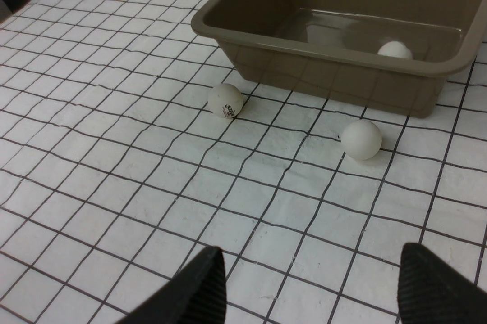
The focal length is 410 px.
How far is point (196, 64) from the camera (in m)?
0.57
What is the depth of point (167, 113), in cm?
50.9
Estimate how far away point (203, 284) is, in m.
0.10
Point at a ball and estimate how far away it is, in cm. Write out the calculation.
Position in the image: (361, 137)
Opposite edges: (354, 122), (369, 158)
Apparent size = sqrt((369 - 354)**2 + (158 - 122)**2) = 39 px
Actual size ~ 3.8 cm
Distance from the camera = focal length * actual size / apparent size = 410 * 3.8 / 39 = 39.9 cm
